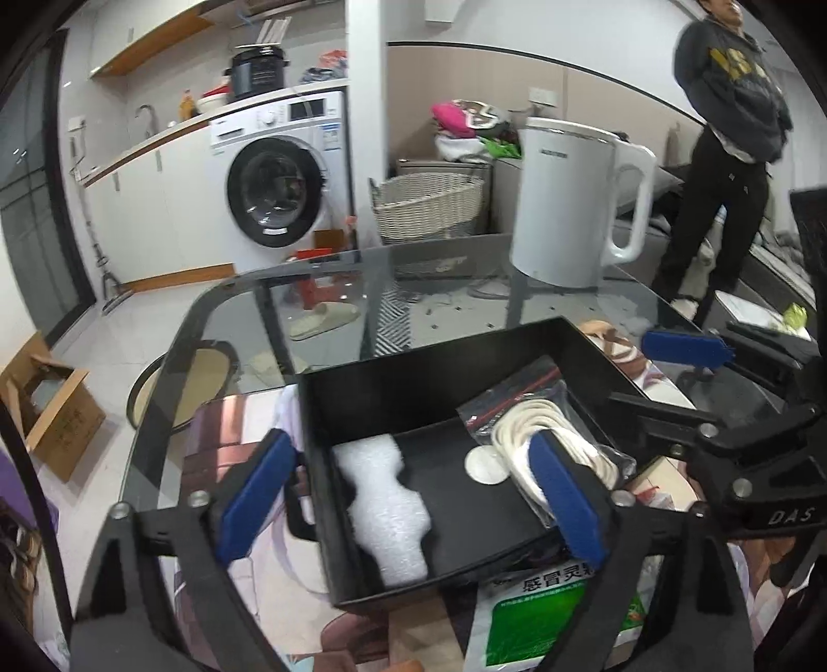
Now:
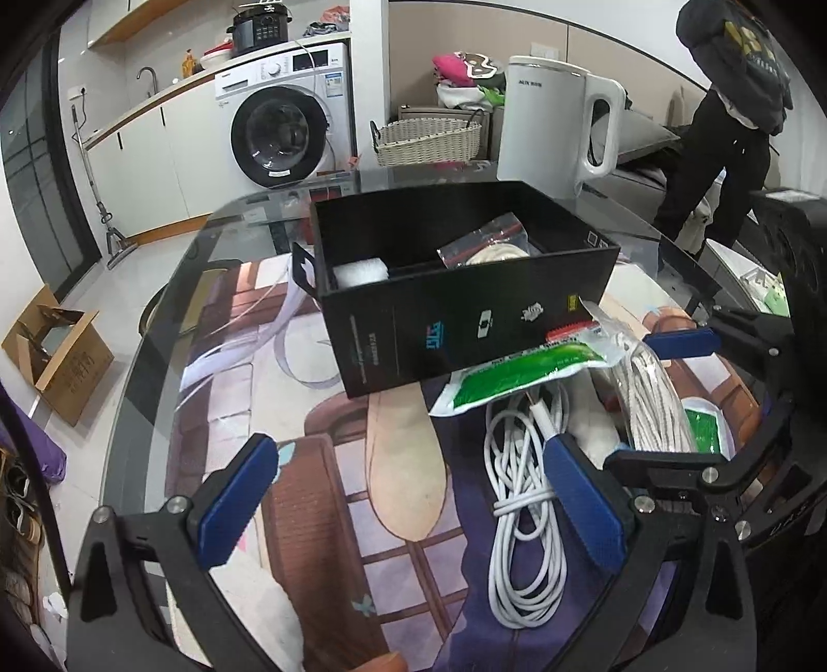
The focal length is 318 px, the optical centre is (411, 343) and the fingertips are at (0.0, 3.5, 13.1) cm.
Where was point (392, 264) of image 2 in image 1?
[403, 428]
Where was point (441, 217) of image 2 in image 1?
[460, 370]
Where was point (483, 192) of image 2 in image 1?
[510, 338]
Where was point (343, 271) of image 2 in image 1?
[346, 456]
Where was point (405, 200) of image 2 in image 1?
[415, 359]
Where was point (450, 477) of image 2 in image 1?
out of view
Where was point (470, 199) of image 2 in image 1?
[495, 348]
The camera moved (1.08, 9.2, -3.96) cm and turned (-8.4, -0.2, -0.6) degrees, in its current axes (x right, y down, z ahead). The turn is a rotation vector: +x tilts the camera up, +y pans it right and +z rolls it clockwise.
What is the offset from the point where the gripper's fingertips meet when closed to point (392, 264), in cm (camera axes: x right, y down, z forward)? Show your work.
In image 1: (403, 428)
Lens distortion: small
Without the rotation = (403, 428) rotated by (8.4, 0.2, 0.6) degrees = (404, 380)
Disparity in y = 380 - 264 = 116 px
Pixels from centre = 380 - 343 = 37 px
Depth = (focal length * move down - pixels from centre * move ahead) / disparity = (318 * 9.2 - 37 * (-3.96)) / 116 = (2925.6 - (-146.52)) / 116 = 3072.12 / 116 = 26.5 cm
Right of the camera = (x - centre x) * depth / focal length = (392 - 411) * 26.5 / 318 = -1.6 cm
Down from the camera = (y - centre y) * depth / focal length = (264 - 343) * 26.5 / 318 = -6.6 cm
From the fingertips = (right, down, depth) - fingertips = (-1.6, -6.6, 26.5) - (0.0, 3.5, 13.1) = (-1.6, -10.1, 13.4) cm
Would the fingertips close on that exact spot? no
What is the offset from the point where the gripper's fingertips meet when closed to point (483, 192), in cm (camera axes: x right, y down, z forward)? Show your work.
In image 1: (510, 338)
Lens distortion: too large to triangulate
Estimated depth ≈ 23.4 cm
Right of the camera ≈ 5.9 cm
Down from the camera ≈ -12.4 cm
From the fingertips = (right, down, depth) - fingertips = (5.9, -12.4, 23.4) - (0.0, 3.5, 13.1) = (5.9, -15.9, 10.3) cm
Would the fingertips close on that exact spot? no
